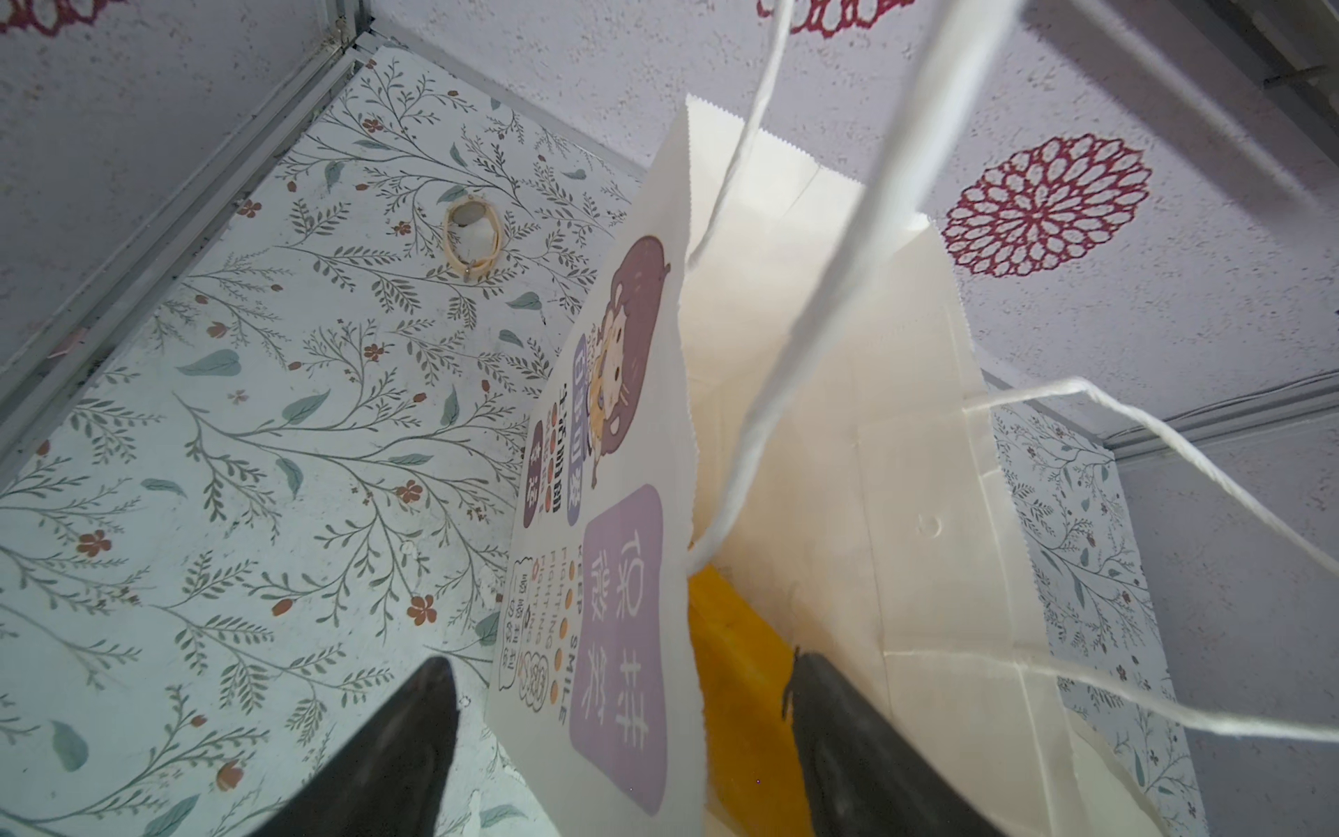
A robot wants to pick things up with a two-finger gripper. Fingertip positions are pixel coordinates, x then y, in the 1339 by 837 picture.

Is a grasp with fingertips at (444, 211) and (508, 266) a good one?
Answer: Yes

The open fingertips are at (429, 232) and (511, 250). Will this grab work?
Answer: Yes

